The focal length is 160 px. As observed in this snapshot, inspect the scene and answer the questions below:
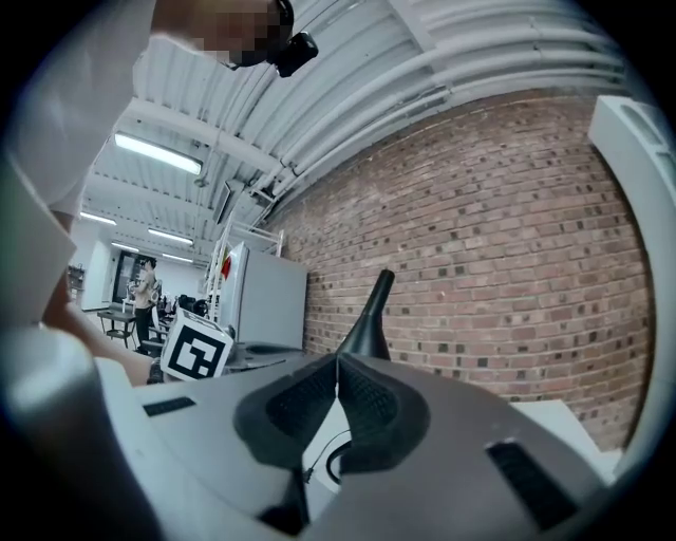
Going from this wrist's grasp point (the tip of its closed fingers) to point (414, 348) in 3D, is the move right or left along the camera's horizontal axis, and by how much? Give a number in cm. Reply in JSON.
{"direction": "right", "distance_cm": 37.4}

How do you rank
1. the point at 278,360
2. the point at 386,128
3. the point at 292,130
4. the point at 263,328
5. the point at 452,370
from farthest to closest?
the point at 292,130 → the point at 386,128 → the point at 263,328 → the point at 452,370 → the point at 278,360

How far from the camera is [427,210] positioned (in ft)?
2.567

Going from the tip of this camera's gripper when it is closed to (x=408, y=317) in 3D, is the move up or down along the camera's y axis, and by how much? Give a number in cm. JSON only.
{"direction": "down", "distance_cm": 18.1}

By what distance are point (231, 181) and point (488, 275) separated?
2735 millimetres

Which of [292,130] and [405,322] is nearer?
[405,322]

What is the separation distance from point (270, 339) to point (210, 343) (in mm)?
960

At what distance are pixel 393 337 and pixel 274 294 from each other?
788 millimetres

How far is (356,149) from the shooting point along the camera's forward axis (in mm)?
1265

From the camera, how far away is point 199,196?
2.127 metres

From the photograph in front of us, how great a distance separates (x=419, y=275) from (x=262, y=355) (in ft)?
2.505

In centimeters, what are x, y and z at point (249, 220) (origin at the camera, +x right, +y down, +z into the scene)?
(-151.9, -86.3, 243.8)

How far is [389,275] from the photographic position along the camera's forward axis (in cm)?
43.5

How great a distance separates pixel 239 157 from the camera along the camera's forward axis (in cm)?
139.7

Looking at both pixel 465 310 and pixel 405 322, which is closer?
pixel 465 310

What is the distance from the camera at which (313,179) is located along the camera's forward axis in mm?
1669

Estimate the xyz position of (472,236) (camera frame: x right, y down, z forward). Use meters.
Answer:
(0.620, -0.163, 0.608)

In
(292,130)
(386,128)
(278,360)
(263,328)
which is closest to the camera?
(278,360)

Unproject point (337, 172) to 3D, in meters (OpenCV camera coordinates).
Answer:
(-0.018, -0.958, 1.412)

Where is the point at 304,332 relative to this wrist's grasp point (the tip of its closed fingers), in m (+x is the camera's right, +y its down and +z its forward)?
(-0.279, 0.455, 1.153)

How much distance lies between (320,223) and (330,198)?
0.844 feet

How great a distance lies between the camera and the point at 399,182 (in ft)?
3.054

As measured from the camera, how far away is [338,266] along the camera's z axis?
1.148m

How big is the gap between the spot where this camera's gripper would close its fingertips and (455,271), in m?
0.763

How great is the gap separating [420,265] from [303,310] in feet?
2.895

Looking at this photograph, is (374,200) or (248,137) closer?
(374,200)

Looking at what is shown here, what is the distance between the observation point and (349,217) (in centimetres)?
117.7
